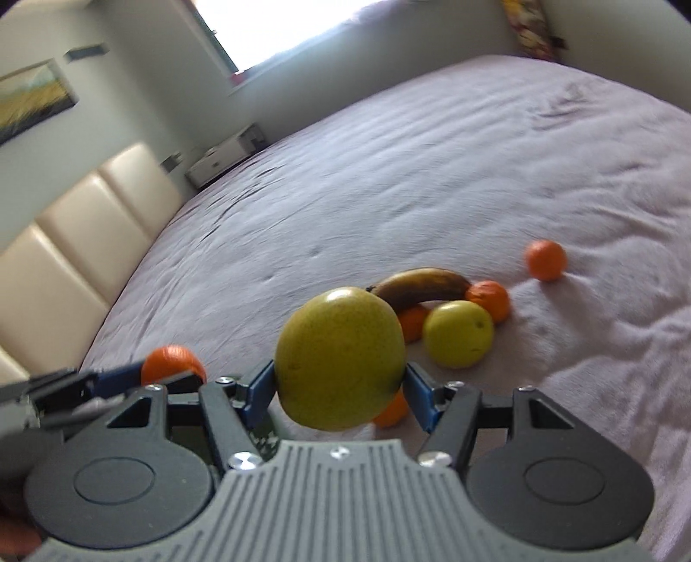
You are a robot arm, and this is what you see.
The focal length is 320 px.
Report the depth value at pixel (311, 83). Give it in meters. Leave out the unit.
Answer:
1.90
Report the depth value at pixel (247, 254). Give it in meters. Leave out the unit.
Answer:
0.72
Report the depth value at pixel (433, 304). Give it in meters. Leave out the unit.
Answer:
0.36
